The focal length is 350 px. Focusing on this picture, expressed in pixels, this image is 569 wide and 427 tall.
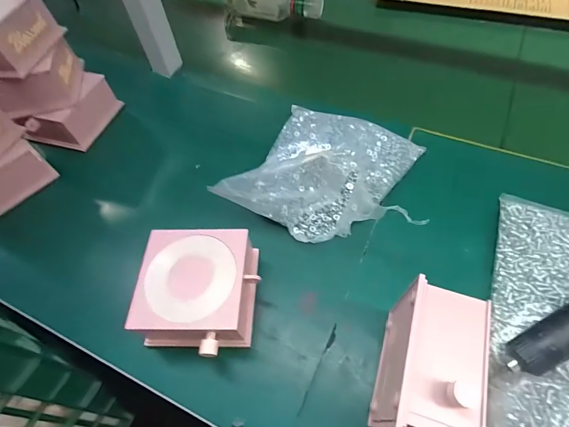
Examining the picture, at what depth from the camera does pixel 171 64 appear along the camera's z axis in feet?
1.951

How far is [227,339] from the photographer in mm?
344

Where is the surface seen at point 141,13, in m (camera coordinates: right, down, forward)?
(-0.209, -0.296, 0.525)

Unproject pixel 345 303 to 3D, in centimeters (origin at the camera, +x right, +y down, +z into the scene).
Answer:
(6.6, 9.7, 37.7)

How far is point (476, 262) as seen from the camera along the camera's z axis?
1.250 ft

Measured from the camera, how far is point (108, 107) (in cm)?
54.8

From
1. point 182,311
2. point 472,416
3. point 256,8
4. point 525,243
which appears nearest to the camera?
point 472,416

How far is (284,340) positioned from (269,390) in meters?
0.047

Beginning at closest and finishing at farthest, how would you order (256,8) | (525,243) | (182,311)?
(182,311), (525,243), (256,8)

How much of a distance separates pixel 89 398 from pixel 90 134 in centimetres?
36.1

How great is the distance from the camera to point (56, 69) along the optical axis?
1.553 ft

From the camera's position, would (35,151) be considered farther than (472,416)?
Yes

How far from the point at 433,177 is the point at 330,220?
0.629 ft

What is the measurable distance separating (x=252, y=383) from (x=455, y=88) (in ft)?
1.891

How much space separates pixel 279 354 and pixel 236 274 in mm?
94

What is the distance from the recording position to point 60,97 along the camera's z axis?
49.5cm

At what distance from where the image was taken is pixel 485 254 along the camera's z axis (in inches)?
15.03

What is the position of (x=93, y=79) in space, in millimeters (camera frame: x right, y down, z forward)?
(-277, -195, 521)

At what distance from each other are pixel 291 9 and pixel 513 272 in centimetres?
60.3

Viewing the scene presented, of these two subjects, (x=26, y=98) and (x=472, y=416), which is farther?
(x=26, y=98)

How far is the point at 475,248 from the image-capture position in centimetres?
38.6

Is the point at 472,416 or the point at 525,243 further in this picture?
the point at 525,243

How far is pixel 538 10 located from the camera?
24.92 inches
